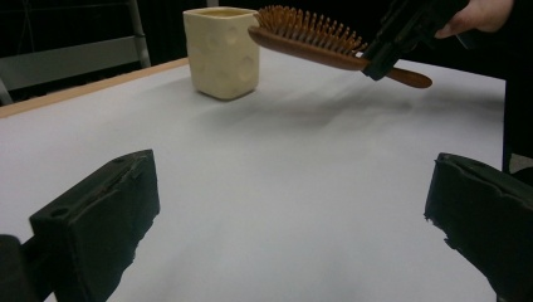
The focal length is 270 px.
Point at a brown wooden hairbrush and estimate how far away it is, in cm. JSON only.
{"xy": [298, 34], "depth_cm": 29.3}
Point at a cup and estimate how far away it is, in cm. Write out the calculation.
Position in the image: (223, 50)
Opposite edges: (189, 56), (258, 49)
Size in pixels = sqrt((258 - 189)^2 + (56 - 49)^2) = 69 px
Physical size: about 9.6 cm
Depth = focal length * physical size / size in pixels = 270 * 9.6 / 69 = 37.6 cm
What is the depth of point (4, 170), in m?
0.252
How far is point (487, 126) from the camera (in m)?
0.353
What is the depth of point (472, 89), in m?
0.457
